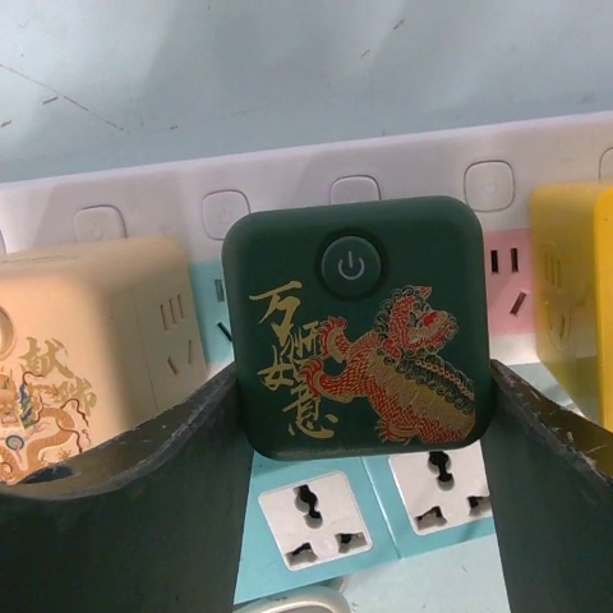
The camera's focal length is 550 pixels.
Operator: With a tolerance of 22mm, is the gripper pointed at the white power strip @ (483, 165)?
Robot: no
Operator: How far must the jaws travel forward to reach the level of the white power strip @ (483, 165)?
Robot: 59mm
Operator: Current distance from fingertips to the beige cube plug @ (40, 339)?
Robot: 79mm
